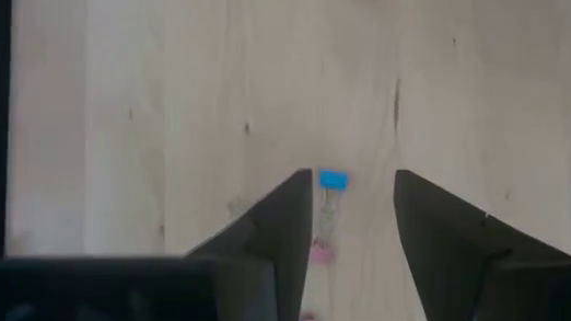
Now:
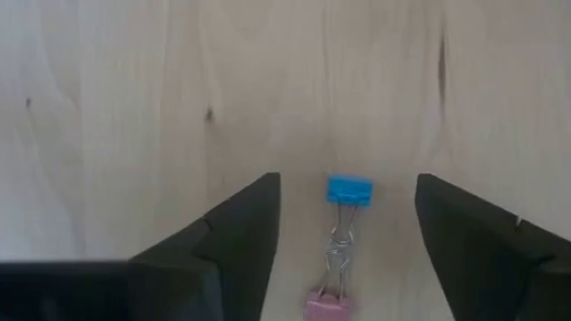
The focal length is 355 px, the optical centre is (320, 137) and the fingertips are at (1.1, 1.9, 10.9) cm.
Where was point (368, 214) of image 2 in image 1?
[345, 195]
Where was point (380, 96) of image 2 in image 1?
[355, 119]
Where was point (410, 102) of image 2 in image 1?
[375, 124]
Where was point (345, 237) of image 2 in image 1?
[330, 209]
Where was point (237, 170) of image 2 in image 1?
[263, 165]
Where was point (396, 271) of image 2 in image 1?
[361, 231]
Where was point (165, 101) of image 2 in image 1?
[219, 117]
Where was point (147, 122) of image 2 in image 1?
[207, 130]
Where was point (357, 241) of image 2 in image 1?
[337, 212]
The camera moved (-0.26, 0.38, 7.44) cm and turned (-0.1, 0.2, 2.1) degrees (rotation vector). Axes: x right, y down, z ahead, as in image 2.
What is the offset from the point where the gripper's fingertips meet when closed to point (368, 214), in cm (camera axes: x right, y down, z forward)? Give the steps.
Match in image 1: (345, 195)
Lens distortion: small
With the camera's turn undone = (345, 195) rotated by (0.1, -0.2, -2.1) degrees = (346, 193)
Disparity in x = 346 - 368 = -22 px
Pixels from centre = 346 - 320 = 26 px
Depth = (focal length * move right - pixels from centre * move ahead) / disparity = (355 * (-0.26) - 26 * 7.44) / (-22) = (-92.3 - 193.44) / (-22) = -285.74 / (-22) = 13.0 cm
Right of the camera = (x - centre x) * depth / focal length = (368 - 320) * 13.0 / 355 = 1.8 cm
Down from the camera = (y - centre y) * depth / focal length = (214 - 137) * 13.0 / 355 = 2.8 cm
From the fingertips = (right, down, depth) - fingertips = (1.8, 2.8, 13.0) - (1.1, 1.9, 10.9) = (0.7, 0.9, 2.1) cm
Would closing now pinch that exact spot? no
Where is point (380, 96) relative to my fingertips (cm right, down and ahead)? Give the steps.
Match in image 1: (355, 119)
Lens distortion: small
With the camera's turn undone = (355, 119) rotated by (0.1, -0.2, -2.1) degrees = (353, 117)
Disparity in x = 353 - 380 = -27 px
Pixels from centre = 353 - 320 = 33 px
Depth = (focal length * move right - pixels from centre * move ahead) / disparity = (355 * (-0.26) - 33 * 7.44) / (-27) = (-92.3 - 245.52) / (-27) = -337.82 / (-27) = 12.5 cm
Right of the camera = (x - centre x) * depth / focal length = (380 - 320) * 12.5 / 355 = 2.1 cm
Down from the camera = (y - centre y) * depth / focal length = (96 - 137) * 12.5 / 355 = -1.4 cm
From the fingertips = (right, down, depth) - fingertips = (2.1, -1.4, 12.5) - (1.1, 1.9, 10.9) = (1.0, -3.3, 1.6) cm
Would closing now pinch that exact spot? no
